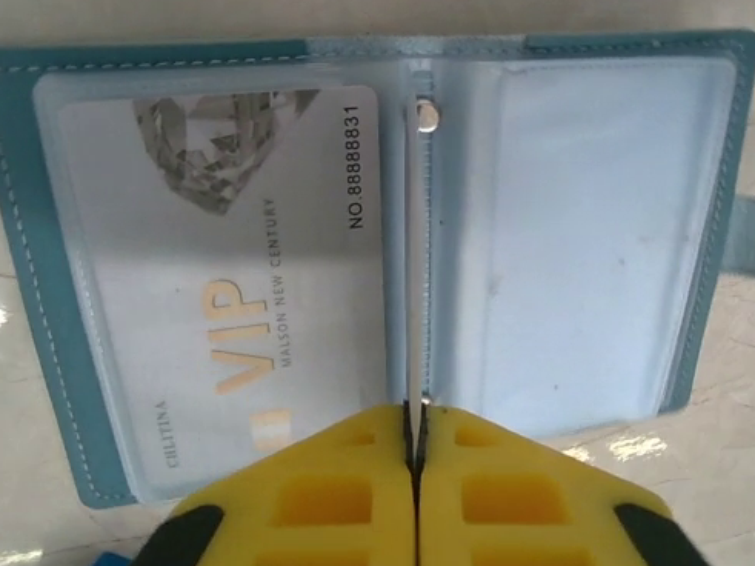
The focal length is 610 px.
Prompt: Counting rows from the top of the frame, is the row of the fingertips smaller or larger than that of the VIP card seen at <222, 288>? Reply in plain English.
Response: The row number is larger for the fingertips.

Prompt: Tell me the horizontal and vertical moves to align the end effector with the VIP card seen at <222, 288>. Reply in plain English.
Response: Shift it 3.8 cm left and 0.6 cm up.

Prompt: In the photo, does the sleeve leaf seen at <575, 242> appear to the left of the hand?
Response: no

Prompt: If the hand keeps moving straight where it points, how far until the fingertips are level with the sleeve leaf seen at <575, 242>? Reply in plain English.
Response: 4.8 cm forward.

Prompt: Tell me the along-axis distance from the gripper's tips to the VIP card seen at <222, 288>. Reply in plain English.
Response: Something like 3.3 cm.

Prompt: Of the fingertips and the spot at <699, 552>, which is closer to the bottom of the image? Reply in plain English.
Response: The spot at <699, 552> is closer to the bottom edge than the fingertips.

